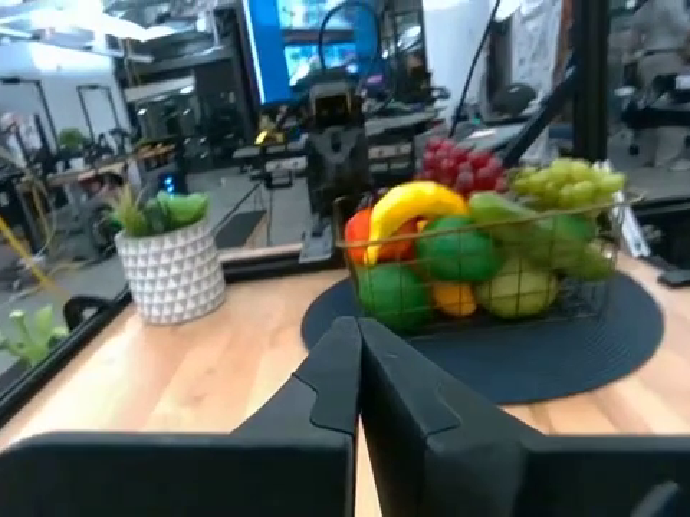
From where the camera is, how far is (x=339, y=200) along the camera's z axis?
682 millimetres

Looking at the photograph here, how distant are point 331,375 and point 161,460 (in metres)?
0.04

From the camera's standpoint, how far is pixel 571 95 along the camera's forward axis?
0.68m

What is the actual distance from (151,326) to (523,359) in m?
0.47

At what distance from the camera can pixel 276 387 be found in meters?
0.45

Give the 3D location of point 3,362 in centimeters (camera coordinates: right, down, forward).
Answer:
(-197.8, 60.5, 253.2)

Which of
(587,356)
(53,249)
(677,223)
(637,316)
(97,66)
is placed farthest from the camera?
(97,66)

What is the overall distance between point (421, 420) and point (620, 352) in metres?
0.43

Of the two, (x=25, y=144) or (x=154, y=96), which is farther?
(x=154, y=96)

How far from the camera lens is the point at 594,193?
46.5 centimetres

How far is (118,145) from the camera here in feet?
18.00

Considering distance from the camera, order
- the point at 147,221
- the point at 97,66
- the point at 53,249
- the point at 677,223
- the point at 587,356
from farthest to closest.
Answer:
the point at 97,66
the point at 53,249
the point at 677,223
the point at 147,221
the point at 587,356

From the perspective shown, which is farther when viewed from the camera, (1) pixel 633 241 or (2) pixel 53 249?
(2) pixel 53 249

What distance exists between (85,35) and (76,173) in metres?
1.69

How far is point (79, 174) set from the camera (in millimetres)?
4770

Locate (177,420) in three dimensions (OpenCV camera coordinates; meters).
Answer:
(-0.154, 0.148, 0.414)

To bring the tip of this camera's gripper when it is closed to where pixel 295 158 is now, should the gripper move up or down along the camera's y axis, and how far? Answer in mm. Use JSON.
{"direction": "up", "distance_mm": 141}

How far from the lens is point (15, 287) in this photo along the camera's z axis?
391.0 centimetres

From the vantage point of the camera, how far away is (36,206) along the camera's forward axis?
14.434 feet

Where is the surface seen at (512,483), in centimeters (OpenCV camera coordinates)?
(1.4, 1.8, 3.9)

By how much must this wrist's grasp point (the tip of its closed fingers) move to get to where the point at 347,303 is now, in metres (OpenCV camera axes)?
(-0.001, 0.038, 0.486)

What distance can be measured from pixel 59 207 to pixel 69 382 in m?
5.02

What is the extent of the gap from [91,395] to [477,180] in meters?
0.46

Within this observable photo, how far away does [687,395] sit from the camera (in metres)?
0.36

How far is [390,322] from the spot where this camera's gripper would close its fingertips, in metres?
0.38

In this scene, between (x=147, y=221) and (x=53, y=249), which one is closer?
(x=147, y=221)

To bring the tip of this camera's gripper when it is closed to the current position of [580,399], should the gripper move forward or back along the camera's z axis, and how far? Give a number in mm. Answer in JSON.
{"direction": "forward", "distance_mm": 264}
